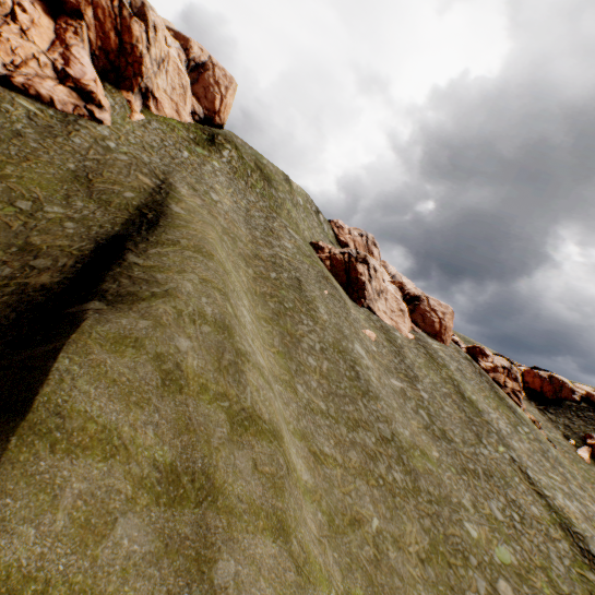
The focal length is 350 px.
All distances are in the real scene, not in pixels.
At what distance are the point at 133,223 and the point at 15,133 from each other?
13.1 metres

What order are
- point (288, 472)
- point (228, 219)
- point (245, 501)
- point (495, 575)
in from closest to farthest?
point (245, 501) → point (288, 472) → point (495, 575) → point (228, 219)

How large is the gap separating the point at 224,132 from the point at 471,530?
180 ft

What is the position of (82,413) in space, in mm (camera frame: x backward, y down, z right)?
(-10208, 3273, -6104)

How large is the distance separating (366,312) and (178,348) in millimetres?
32568

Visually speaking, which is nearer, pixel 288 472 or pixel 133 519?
pixel 133 519

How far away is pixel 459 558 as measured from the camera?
810 inches

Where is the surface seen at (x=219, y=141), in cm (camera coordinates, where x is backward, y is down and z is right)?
(-4803, -2172, -1071)

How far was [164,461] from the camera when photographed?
11.2 meters

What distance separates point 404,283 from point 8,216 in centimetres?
4722

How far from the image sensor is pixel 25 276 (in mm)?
16842

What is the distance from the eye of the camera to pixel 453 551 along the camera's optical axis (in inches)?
815

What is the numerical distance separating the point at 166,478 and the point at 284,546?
4.91m

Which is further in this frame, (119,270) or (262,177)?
(262,177)

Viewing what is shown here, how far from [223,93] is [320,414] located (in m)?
49.8

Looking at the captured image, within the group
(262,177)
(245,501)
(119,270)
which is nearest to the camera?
(245,501)

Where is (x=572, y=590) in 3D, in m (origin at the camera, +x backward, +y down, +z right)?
(-23.31, 19.29, 18.20)

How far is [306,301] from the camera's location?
3268 cm

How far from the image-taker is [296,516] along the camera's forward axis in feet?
45.4

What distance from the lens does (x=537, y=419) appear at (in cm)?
5098

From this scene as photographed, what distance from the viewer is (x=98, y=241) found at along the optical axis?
20501 millimetres

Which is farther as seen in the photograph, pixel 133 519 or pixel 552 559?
pixel 552 559

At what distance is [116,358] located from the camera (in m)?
12.1
